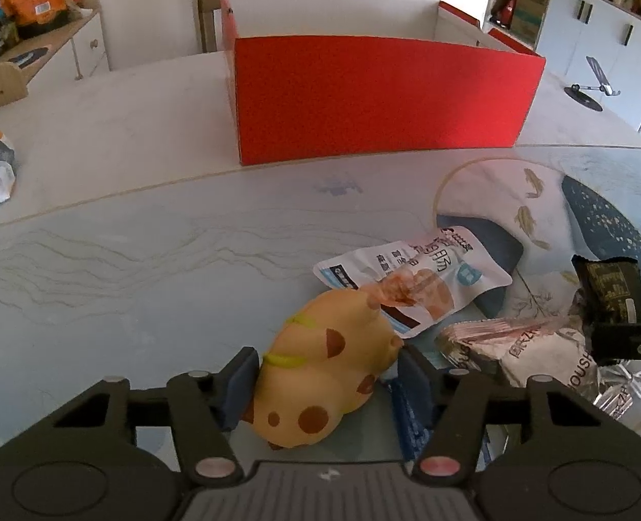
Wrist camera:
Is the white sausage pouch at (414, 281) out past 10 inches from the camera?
Nope.

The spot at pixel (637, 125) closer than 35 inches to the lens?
Nope.

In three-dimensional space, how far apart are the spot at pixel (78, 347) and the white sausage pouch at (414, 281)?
7.8 inches.

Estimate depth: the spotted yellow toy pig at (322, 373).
5.4 inches.

